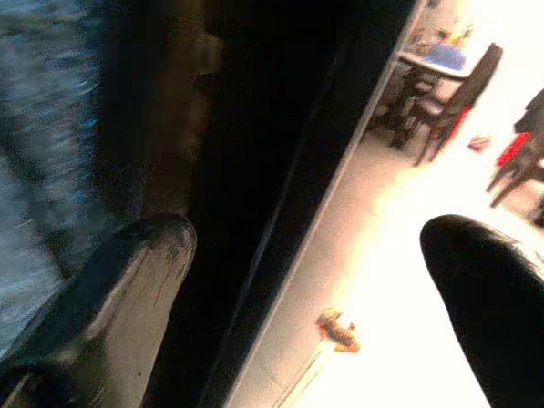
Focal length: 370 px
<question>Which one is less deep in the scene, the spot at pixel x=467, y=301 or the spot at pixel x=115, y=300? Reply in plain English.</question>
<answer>Of the spot at pixel x=467, y=301 and the spot at pixel x=115, y=300, the one in front from the camera's view is the spot at pixel x=115, y=300.</answer>
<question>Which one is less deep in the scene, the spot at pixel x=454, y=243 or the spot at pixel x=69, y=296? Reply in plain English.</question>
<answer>Of the spot at pixel x=454, y=243 and the spot at pixel x=69, y=296, the one in front from the camera's view is the spot at pixel x=69, y=296.</answer>
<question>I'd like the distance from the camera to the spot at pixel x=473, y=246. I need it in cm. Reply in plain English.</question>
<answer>From the lens, the spot at pixel x=473, y=246 is about 8.1 centimetres away.</answer>
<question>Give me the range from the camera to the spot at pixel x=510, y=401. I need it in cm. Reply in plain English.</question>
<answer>The distance between the lens and the spot at pixel x=510, y=401 is 6.9 centimetres.</answer>
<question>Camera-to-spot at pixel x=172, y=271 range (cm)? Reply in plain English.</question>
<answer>The range from the camera to the spot at pixel x=172, y=271 is 8.7 centimetres.</answer>
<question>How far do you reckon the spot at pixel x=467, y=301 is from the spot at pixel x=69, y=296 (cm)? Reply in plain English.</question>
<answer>The segment joining the spot at pixel x=467, y=301 and the spot at pixel x=69, y=296 has a length of 8.1 centimetres.</answer>
